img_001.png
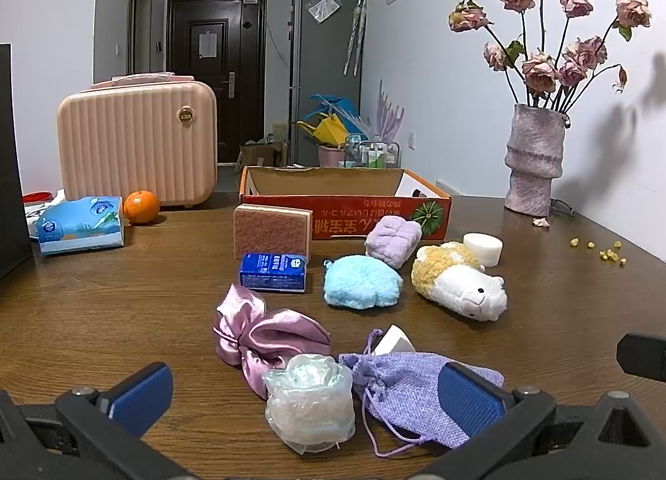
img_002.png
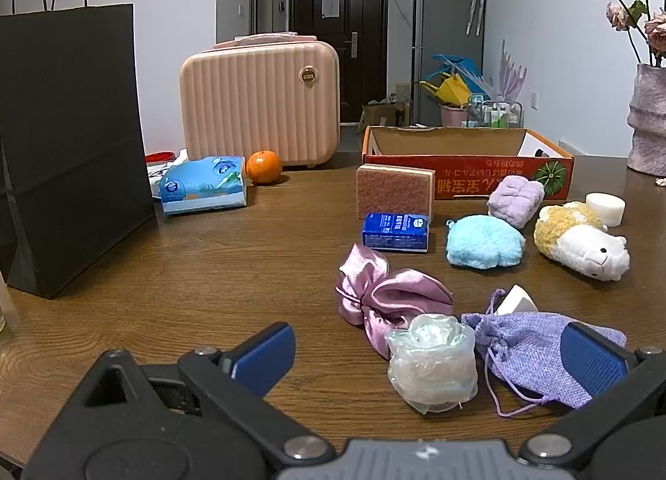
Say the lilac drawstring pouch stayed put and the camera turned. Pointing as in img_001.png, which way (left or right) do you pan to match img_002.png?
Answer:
Left.
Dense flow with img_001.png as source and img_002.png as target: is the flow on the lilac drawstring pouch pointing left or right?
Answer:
Right.
